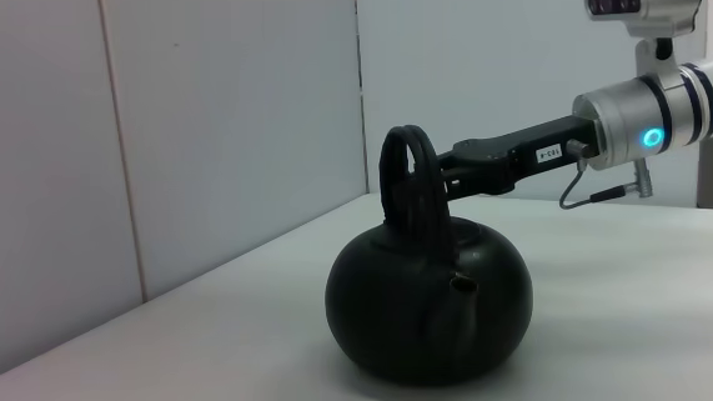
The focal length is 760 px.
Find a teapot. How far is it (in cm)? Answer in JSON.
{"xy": [428, 295], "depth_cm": 42.4}
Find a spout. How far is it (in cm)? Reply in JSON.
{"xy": [453, 321], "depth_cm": 42.3}
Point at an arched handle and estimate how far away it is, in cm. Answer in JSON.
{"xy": [415, 199], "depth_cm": 44.1}
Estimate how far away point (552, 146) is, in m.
0.502
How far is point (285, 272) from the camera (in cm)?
69.8
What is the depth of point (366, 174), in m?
0.983
